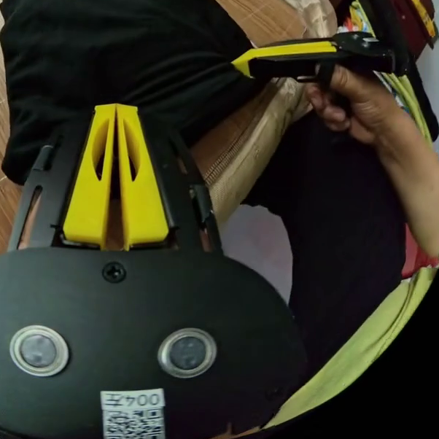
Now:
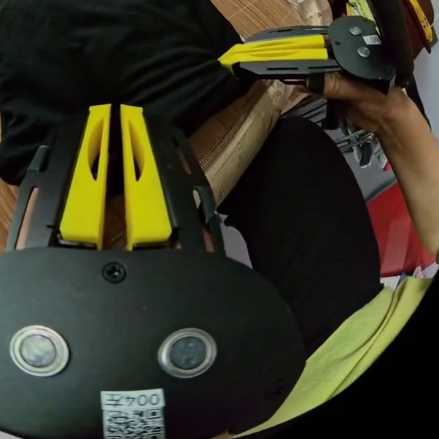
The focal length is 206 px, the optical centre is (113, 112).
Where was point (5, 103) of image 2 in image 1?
[15, 101]
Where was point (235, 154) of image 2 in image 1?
[251, 154]
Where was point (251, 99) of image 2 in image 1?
[263, 100]
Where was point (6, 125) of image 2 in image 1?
[15, 123]
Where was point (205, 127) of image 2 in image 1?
[220, 128]
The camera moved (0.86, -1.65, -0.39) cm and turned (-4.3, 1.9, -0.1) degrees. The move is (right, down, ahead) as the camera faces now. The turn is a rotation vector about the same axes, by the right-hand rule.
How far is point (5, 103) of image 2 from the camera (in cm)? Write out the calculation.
Match in image 1: (15, 101)
Lens distortion: too large to triangulate
Estimated depth ≈ 19.2 cm
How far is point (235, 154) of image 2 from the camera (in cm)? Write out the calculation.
Match in image 1: (251, 154)
Lens distortion: too large to triangulate
Estimated depth ≈ 22.6 cm
